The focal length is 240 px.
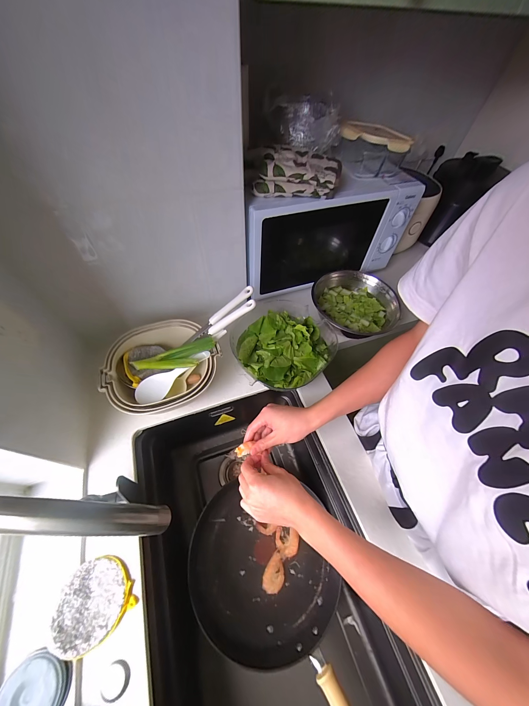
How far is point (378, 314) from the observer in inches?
28.29

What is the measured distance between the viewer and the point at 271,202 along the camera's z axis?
1.766 feet

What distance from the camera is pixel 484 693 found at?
0.216 metres

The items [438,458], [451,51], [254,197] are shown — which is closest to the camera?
[438,458]

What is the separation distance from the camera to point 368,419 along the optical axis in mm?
537

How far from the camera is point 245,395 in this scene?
586mm

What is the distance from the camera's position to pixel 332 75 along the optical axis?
55.8cm

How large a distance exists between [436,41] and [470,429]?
105.3cm

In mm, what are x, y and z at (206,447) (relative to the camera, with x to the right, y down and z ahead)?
(-172, 278, 712)

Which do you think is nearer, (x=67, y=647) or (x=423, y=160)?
(x=67, y=647)

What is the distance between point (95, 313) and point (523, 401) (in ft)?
2.553

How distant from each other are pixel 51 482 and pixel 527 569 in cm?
70.6

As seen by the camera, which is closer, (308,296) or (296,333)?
(296,333)

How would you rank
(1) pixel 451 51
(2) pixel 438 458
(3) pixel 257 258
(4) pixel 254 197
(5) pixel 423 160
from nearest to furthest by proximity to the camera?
1. (2) pixel 438 458
2. (4) pixel 254 197
3. (3) pixel 257 258
4. (1) pixel 451 51
5. (5) pixel 423 160

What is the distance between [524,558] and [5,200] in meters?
0.832

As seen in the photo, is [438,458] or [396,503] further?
[396,503]

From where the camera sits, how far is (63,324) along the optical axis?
1.940 ft

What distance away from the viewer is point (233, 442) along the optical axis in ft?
2.428

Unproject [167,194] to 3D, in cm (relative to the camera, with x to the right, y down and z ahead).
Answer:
(-18.1, -29.3, 44.9)

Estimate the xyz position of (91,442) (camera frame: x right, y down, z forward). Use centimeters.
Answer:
(-36.3, 18.8, 50.7)

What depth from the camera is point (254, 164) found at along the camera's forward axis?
1.811 feet

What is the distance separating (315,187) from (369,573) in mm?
670

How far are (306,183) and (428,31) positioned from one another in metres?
0.584
